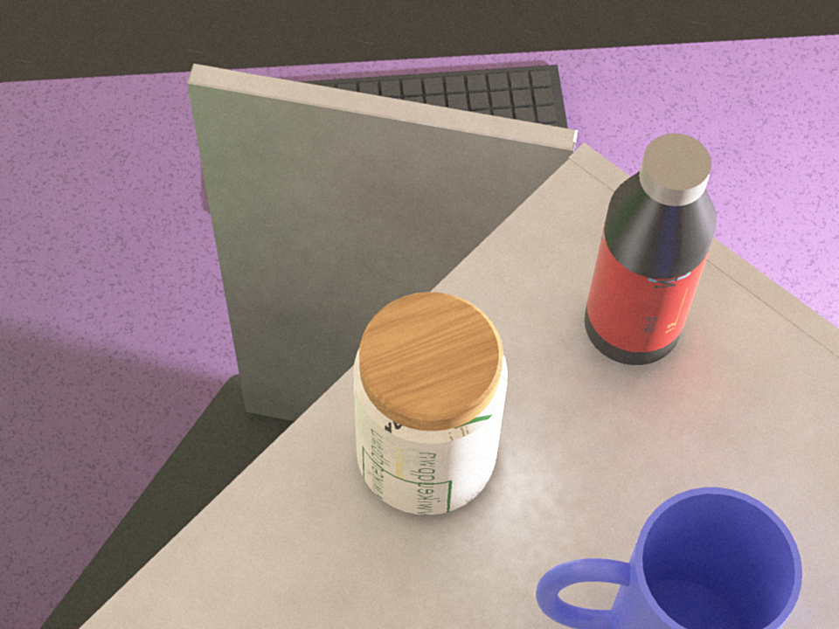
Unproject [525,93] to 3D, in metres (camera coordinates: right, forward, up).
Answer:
(0.093, 1.445, 0.194)

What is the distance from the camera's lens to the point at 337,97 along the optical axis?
3.023 ft

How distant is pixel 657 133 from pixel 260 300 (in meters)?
0.469

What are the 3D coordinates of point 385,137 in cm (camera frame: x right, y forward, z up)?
(-1.9, 93.3, 10.0)

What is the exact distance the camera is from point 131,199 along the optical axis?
140.6 centimetres

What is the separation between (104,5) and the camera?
7.823ft

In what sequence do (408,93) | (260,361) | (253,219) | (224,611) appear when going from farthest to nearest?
(408,93), (260,361), (253,219), (224,611)

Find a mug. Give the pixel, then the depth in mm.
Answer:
(690, 570), 773 mm

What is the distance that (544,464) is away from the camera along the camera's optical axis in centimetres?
81.8

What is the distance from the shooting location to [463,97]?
144.1 centimetres

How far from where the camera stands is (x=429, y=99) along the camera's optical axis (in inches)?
56.69

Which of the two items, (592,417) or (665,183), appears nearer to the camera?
(665,183)

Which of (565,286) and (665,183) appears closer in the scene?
(665,183)

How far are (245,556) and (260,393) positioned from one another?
1.593 ft

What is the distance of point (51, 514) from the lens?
4.162 ft

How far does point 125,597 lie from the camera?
0.781 metres

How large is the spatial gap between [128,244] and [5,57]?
3.471 feet

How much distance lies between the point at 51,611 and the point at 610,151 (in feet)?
1.996

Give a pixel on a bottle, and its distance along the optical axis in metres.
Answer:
[652,252], 0.750 metres
